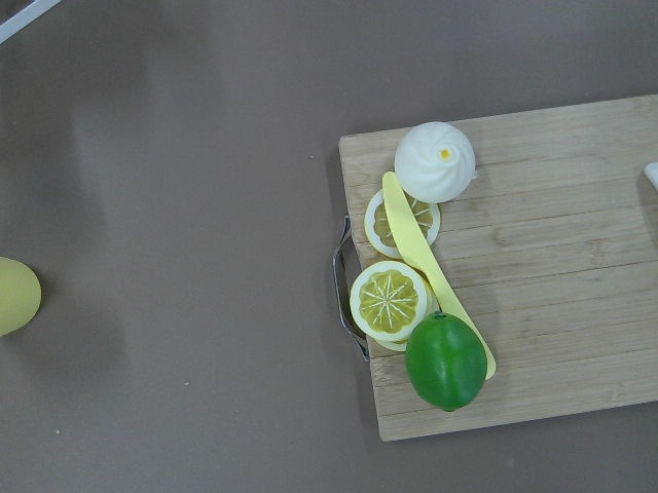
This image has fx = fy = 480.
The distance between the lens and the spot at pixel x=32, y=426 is 38.0 cm.
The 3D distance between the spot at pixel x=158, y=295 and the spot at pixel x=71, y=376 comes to 9.5 cm.
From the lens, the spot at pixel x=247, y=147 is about 38.9 cm away.
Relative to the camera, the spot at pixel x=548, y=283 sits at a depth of 37.4 cm.
